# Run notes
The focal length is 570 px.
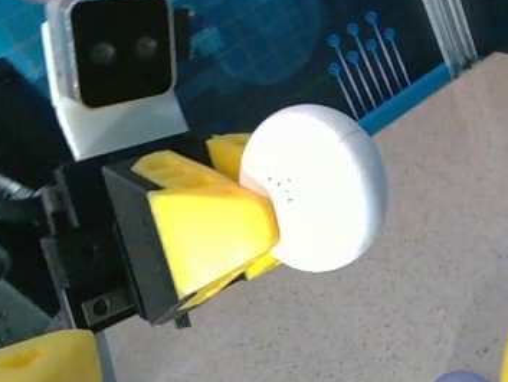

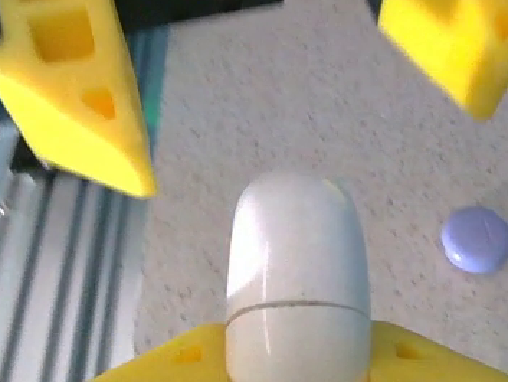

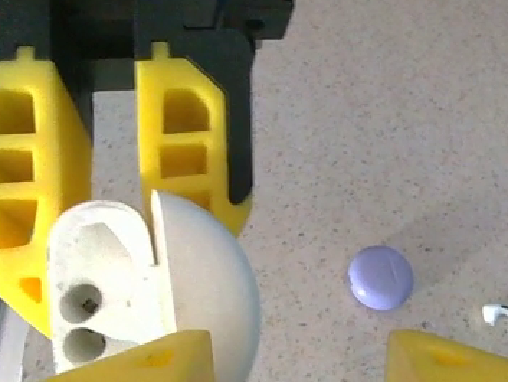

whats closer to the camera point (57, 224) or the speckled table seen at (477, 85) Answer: point (57, 224)
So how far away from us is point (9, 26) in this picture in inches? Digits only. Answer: 4.7
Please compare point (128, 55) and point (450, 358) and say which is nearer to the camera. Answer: point (450, 358)
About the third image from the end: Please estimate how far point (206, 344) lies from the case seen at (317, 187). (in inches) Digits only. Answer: 19.8
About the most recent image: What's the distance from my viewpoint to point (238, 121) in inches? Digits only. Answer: 5.0
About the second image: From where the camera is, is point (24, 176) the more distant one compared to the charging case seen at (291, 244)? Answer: Yes.
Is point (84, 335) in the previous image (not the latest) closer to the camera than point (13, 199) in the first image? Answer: No.
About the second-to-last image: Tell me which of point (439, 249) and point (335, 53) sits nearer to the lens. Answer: point (439, 249)
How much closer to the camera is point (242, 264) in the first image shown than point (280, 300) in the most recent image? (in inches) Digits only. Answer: 9.8
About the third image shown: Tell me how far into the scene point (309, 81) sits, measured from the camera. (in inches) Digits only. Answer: 21.5
